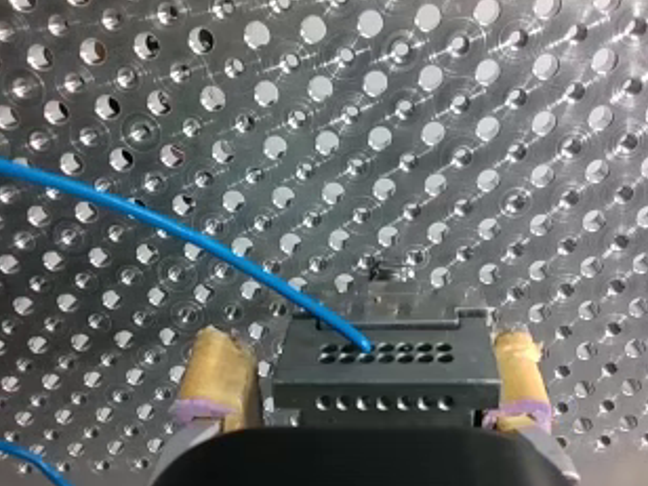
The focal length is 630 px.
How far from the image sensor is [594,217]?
239 millimetres

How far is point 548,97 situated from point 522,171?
2.8 cm

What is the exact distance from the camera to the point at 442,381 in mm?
113

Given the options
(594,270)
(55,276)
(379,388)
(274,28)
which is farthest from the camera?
(55,276)

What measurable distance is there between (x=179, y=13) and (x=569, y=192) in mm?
154

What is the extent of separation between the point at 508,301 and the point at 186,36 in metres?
0.159

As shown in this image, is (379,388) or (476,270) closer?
(379,388)

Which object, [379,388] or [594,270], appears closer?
[379,388]

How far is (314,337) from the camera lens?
12.8 cm

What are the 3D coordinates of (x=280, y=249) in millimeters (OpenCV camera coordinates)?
(-17, 3, 256)

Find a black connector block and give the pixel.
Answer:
(386, 375)

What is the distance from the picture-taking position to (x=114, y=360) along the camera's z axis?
28.5 cm

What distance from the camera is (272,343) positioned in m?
0.275

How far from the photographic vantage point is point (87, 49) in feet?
0.763

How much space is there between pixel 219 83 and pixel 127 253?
0.081 meters

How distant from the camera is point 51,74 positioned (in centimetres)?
23.7

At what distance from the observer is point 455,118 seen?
22.9 centimetres

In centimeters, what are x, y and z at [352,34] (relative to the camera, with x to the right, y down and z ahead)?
(1.0, -7.2, 22.1)
